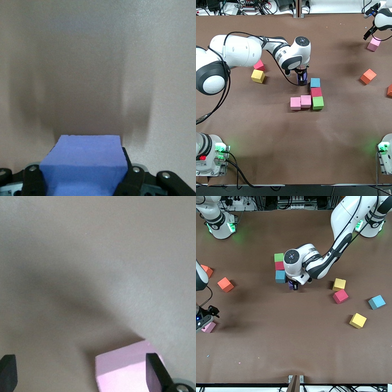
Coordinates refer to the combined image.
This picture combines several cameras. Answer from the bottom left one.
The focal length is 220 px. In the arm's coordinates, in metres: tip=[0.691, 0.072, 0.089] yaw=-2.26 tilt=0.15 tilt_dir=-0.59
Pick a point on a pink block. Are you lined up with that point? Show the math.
Pink block: at (121, 380)
Where the gripper would land: (87, 331)
Offset right in the image: about 0.033 m
Offset up in the image: about -0.032 m
Image right, in the arm's axes = (cos(yaw), sin(yaw)) = (cos(-2.26), sin(-2.26)) = (-0.636, -0.772)
Image up, in the arm's axes = (-sin(yaw), cos(yaw)) = (0.772, -0.636)
Move = offset right * image right + offset up * image up = 0.033 * (-0.636, -0.772) + (-0.032) * (0.772, -0.636) = (-0.046, -0.005) m
Target = tip + move = (0.691, 0.072) + (-0.046, -0.005) = (0.645, 0.067) m
Length of the move = sqrt((-0.046)^2 + (-0.005)^2) = 0.046 m
Lined up (within 0.02 m)? 0.046 >= 0.02, so no
